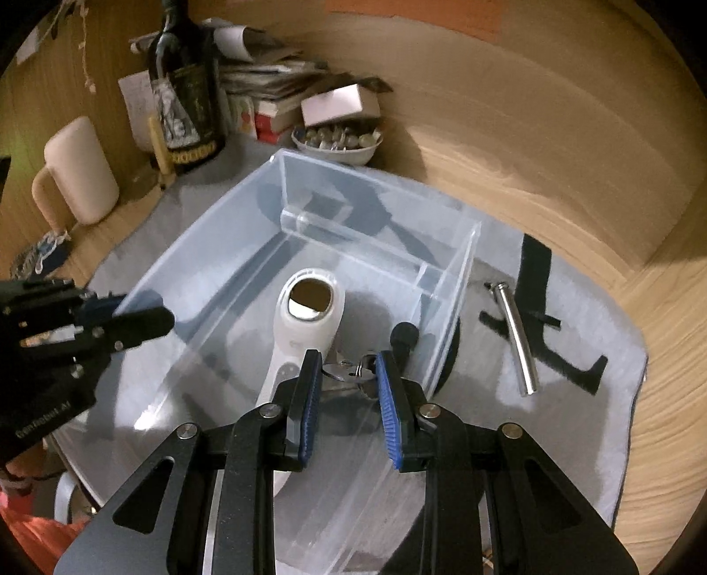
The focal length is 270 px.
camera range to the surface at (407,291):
220 millimeters
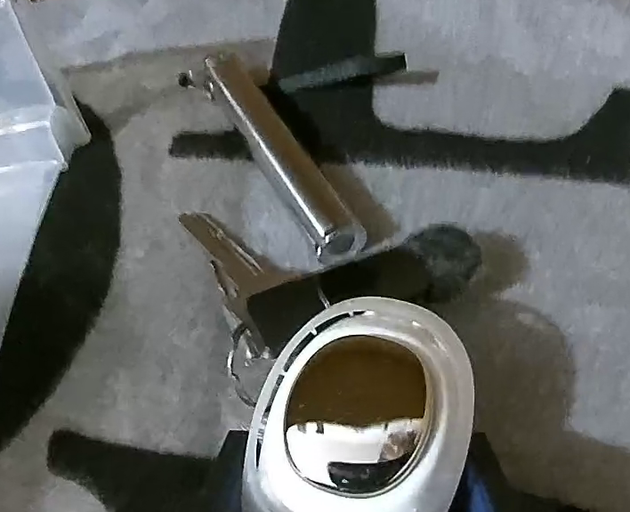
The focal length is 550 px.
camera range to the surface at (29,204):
187 millimeters
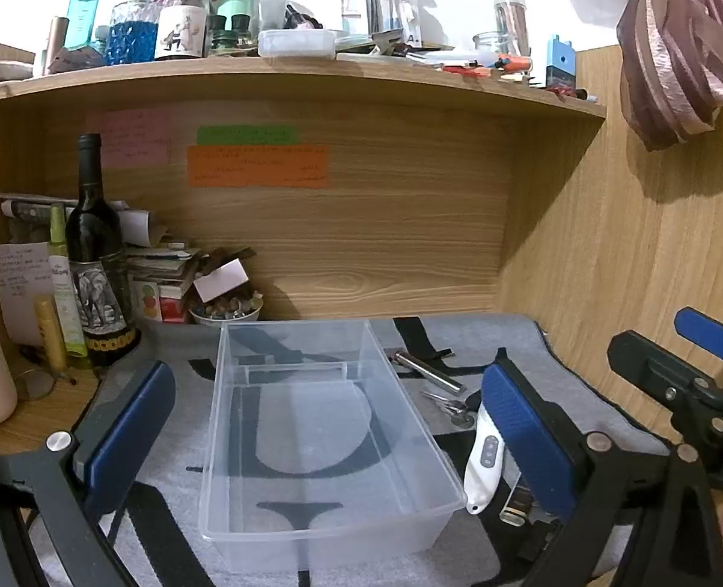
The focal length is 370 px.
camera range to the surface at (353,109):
492 millimeters
